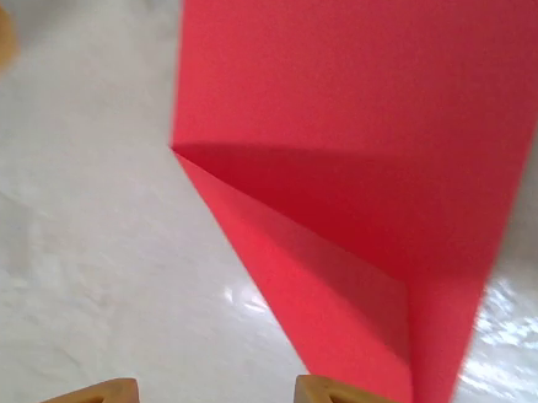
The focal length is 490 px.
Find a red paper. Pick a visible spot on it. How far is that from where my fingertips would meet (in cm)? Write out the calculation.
Where the fingertips would meet: pixel (218, 398), depth: about 9.4 cm
Red paper: pixel (366, 74), depth: about 12.2 cm
Forward = object depth - fingertip depth = 12.2 - 9.4 = 2.8 cm
Right of the fingertips: about 3.8 cm
Down from the fingertips: about -7.2 cm
Straight-line distance = sqrt(forward^2 + right^2 + down^2) = sqrt(2.8^2 + 3.8^2 + (-7.2)^2) = 8.6 cm
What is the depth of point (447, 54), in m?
0.111
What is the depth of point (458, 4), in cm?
10.7
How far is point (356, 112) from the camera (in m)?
0.125
